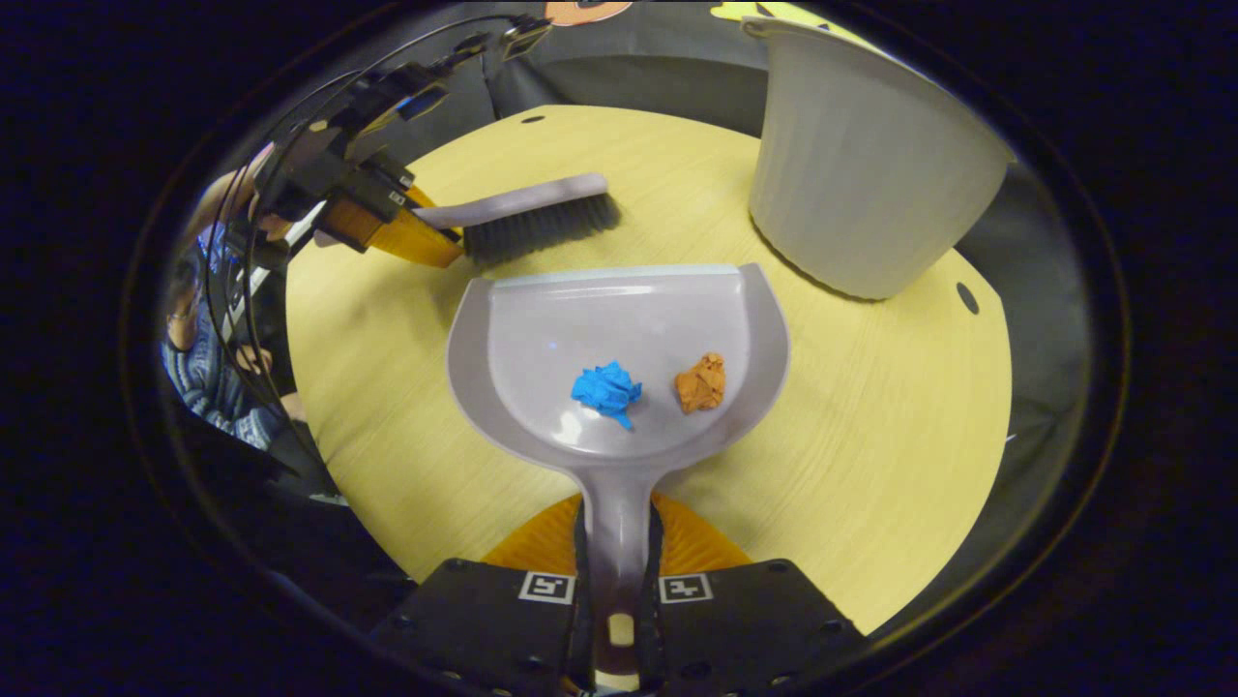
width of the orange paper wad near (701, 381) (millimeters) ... 29
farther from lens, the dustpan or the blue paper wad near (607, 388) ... dustpan
